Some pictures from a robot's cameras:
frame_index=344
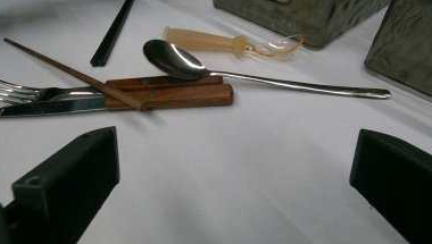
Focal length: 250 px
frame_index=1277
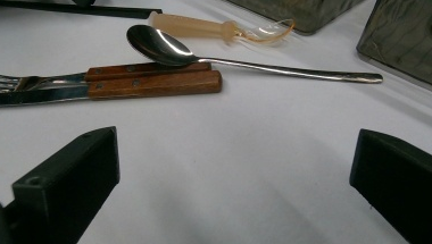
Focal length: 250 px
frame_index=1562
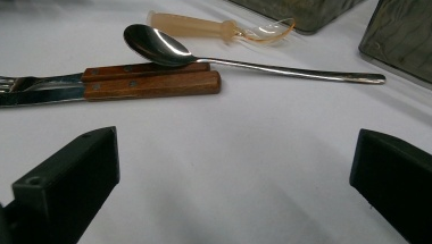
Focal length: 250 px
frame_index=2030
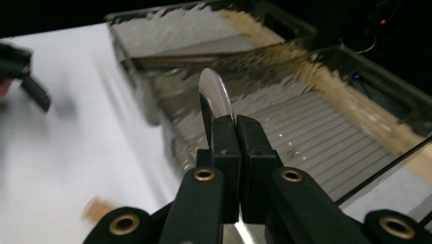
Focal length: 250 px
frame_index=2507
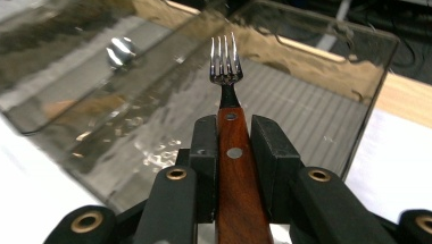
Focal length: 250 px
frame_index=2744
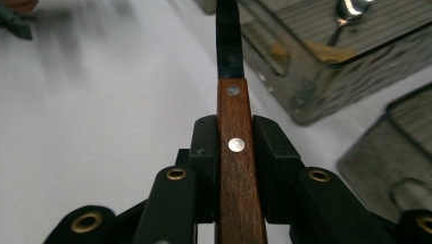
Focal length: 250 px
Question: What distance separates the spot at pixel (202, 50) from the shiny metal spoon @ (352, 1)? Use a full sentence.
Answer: The estimated distance from the shiny metal spoon @ (352, 1) to the spot at pixel (202, 50) is 0.173 meters.

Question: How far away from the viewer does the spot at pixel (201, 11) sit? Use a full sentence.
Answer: Along the camera's viewing axis, the spot at pixel (201, 11) is 0.311 meters out.

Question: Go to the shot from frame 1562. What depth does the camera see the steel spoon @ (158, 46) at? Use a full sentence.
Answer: The range from the camera to the steel spoon @ (158, 46) is 0.172 meters.

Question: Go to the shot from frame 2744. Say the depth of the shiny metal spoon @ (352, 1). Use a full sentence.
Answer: The camera is separated from the shiny metal spoon @ (352, 1) by 0.271 meters.

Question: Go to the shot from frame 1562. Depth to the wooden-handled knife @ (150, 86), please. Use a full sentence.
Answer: The wooden-handled knife @ (150, 86) has a depth from the camera of 0.170 meters.

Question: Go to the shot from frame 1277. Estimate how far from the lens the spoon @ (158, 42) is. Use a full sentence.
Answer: Relative to the camera, the spoon @ (158, 42) sits at a depth of 0.176 meters.

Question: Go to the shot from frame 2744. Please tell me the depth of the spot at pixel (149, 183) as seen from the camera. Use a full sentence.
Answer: The camera sees the spot at pixel (149, 183) at a depth of 0.198 meters.

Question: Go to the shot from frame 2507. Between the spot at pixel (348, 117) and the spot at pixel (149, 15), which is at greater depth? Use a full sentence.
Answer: Of the spot at pixel (348, 117) and the spot at pixel (149, 15), the camera is farther from the spot at pixel (149, 15).

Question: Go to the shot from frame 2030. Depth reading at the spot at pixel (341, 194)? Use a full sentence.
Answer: In camera coordinates, the spot at pixel (341, 194) has a depth of 0.260 meters.

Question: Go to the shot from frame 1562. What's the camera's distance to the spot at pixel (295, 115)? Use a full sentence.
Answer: The camera is separated from the spot at pixel (295, 115) by 0.156 meters.

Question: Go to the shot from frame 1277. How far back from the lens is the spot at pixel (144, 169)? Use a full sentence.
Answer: The spot at pixel (144, 169) lies at roughly 0.143 meters from the camera.

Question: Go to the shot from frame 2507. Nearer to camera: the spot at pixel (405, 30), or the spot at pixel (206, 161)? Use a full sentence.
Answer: In the depth comparison of the spot at pixel (405, 30) and the spot at pixel (206, 161), the closer one is the spot at pixel (206, 161).

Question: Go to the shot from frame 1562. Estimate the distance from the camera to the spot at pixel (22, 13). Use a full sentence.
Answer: In camera coordinates, the spot at pixel (22, 13) has a depth of 0.287 meters.

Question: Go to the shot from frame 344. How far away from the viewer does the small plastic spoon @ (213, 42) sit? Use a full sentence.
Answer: In camera coordinates, the small plastic spoon @ (213, 42) has a depth of 0.225 meters.

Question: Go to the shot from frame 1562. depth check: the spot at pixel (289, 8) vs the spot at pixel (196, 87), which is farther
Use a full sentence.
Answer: Given the spot at pixel (289, 8) and the spot at pixel (196, 87), the farther one from the lens is the spot at pixel (289, 8).

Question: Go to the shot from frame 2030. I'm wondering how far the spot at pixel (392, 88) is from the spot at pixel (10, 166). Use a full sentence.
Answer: A straight line from the spot at pixel (10, 166) to the spot at pixel (392, 88) would be 0.433 meters long.

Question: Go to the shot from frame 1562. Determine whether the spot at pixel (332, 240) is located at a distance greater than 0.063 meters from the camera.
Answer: Yes.

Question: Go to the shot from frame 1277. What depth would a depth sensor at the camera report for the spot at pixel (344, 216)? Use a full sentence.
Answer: The z-distance from the camera to the spot at pixel (344, 216) is 0.119 meters.

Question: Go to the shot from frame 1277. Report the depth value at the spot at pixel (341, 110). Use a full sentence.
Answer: From the lens, the spot at pixel (341, 110) is about 0.159 meters away.

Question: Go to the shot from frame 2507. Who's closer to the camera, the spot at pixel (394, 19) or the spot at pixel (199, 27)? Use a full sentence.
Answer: For the spot at pixel (394, 19) versus the spot at pixel (199, 27), closer to the camera is the spot at pixel (199, 27).

